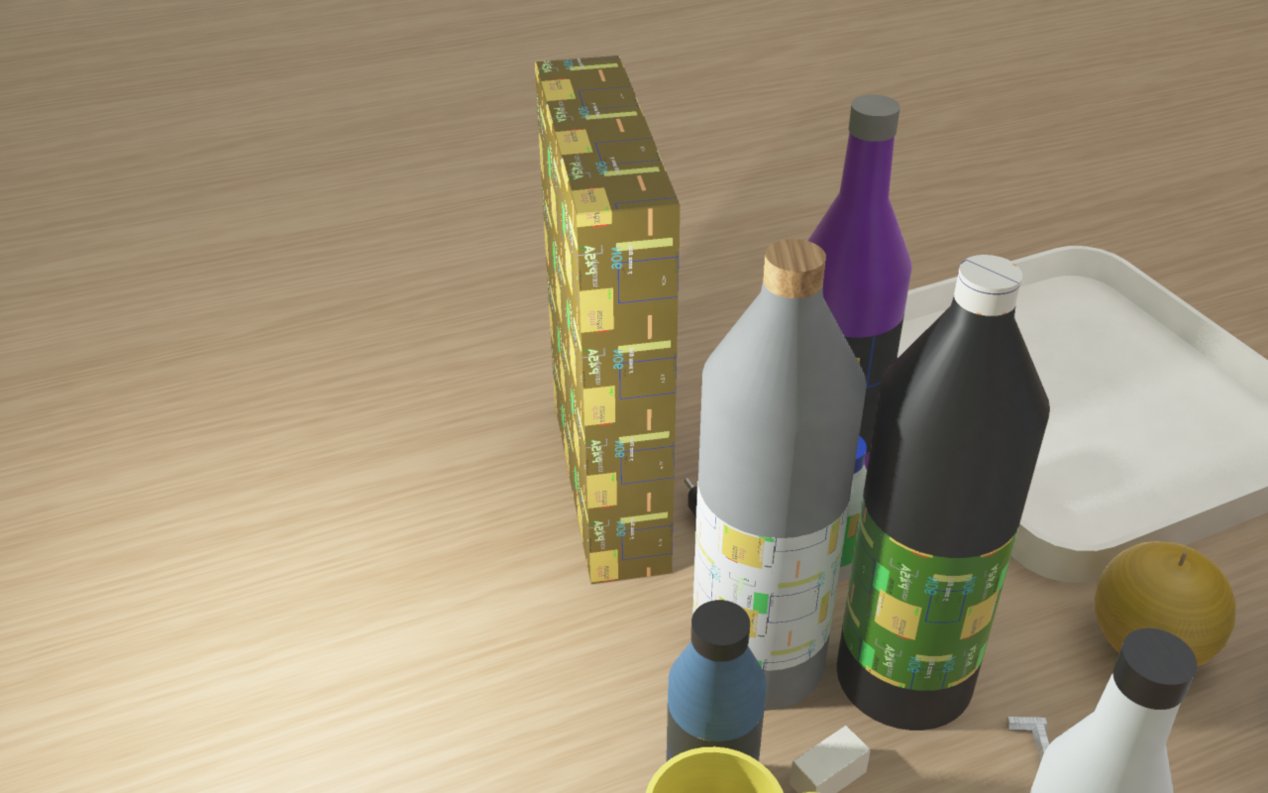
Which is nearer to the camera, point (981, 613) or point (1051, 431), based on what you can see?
point (981, 613)

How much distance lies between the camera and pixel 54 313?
1.113 metres

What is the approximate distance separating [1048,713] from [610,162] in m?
0.437

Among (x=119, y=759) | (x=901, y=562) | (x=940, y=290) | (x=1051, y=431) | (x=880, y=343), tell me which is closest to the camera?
(x=901, y=562)

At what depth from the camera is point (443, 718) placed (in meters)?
0.772

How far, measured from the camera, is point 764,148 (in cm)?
135.1

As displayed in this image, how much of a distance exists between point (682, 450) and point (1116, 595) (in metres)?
0.339

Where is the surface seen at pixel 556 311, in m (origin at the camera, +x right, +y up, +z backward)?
(-0.056, 0.061, -0.883)

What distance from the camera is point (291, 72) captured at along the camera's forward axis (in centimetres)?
150.6

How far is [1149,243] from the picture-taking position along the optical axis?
1197 mm

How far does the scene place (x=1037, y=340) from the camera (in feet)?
3.513

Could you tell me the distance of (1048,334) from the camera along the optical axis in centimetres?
107.7

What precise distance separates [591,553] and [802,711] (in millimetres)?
175

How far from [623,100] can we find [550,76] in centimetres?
6.0

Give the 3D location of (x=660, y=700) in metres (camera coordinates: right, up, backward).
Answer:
(0.017, -0.193, -0.782)

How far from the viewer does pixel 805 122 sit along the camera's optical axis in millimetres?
1398

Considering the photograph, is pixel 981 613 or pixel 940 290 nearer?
pixel 981 613
